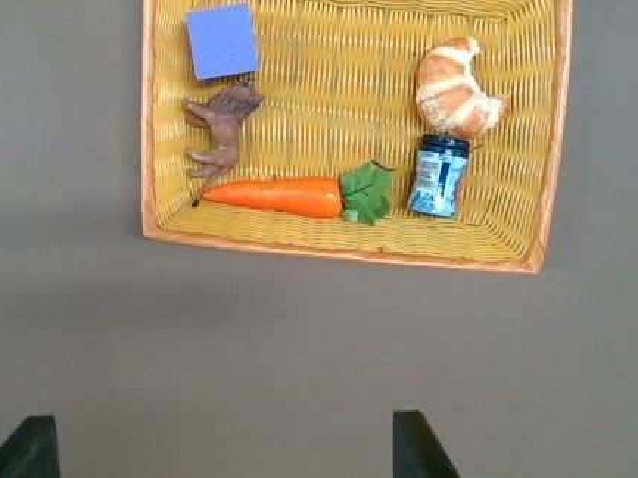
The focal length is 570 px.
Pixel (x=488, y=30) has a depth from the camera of 0.584 m.
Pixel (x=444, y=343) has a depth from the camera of 0.645 m.
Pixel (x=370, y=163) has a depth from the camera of 0.568 m.
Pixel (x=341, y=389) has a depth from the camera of 0.646 m.
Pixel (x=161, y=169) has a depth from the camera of 0.542 m.
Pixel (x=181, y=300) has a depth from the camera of 0.616 m.
